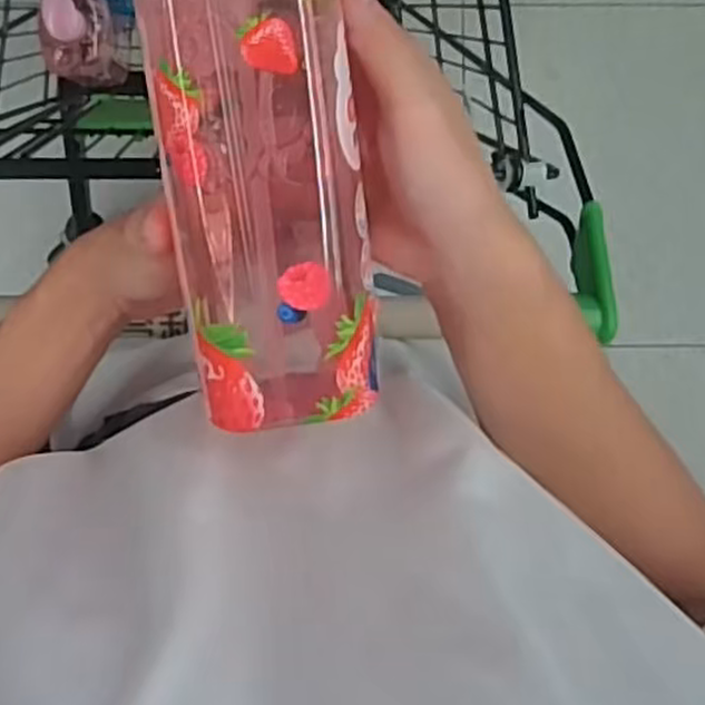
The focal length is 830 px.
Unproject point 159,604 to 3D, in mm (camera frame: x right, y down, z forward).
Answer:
(-58, 73, 260)

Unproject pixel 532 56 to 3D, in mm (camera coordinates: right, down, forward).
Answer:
(319, -530, 1447)

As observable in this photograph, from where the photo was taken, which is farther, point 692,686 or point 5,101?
point 5,101

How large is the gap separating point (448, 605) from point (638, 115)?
141.7 cm

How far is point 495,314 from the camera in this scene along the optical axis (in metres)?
0.358

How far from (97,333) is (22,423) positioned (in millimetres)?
55

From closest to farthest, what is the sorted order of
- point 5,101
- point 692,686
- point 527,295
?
point 692,686
point 527,295
point 5,101

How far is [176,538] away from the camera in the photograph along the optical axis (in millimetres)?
295

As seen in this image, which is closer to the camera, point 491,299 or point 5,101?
point 491,299

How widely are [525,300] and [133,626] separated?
7.66 inches

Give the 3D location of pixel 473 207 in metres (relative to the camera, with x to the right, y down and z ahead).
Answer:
(0.046, -0.057, 0.321)

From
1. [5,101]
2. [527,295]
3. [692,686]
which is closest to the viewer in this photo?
[692,686]

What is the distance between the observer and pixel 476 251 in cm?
33.8

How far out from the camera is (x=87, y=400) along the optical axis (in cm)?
51.2

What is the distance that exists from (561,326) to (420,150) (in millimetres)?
105

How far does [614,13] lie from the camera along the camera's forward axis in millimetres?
1418

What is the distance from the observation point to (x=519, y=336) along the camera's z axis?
1.191 ft

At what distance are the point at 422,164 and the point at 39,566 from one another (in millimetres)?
189

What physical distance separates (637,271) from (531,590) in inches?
52.09

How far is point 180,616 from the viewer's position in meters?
0.257

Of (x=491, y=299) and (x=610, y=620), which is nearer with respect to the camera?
(x=610, y=620)

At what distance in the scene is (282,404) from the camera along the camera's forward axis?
1.221ft

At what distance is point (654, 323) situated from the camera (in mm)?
1538
